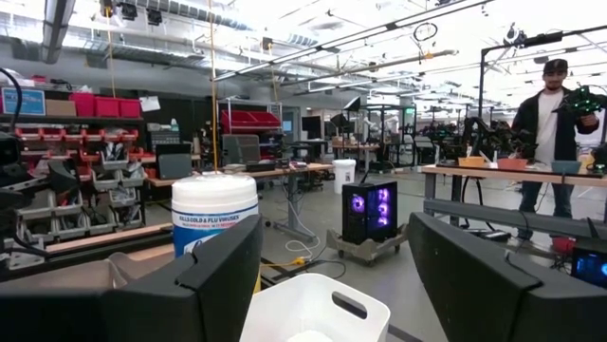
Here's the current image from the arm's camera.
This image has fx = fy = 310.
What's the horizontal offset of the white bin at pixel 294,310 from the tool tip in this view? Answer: I'd say 2.4 cm left.
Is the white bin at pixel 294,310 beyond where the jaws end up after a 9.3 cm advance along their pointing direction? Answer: Yes
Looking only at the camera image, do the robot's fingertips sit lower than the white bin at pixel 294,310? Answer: No.
